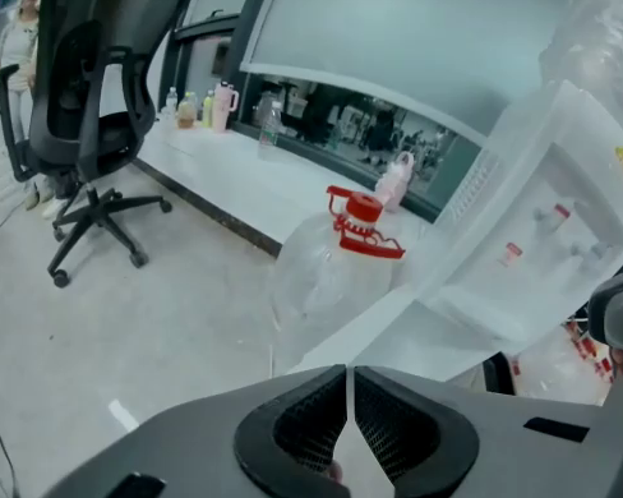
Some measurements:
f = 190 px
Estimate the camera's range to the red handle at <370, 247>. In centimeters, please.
Depth: 25.2 cm.
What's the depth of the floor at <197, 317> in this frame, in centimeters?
59.9 cm from the camera.
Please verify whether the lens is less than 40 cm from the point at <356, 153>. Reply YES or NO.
NO
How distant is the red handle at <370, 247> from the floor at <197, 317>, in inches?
24.6 in or so.
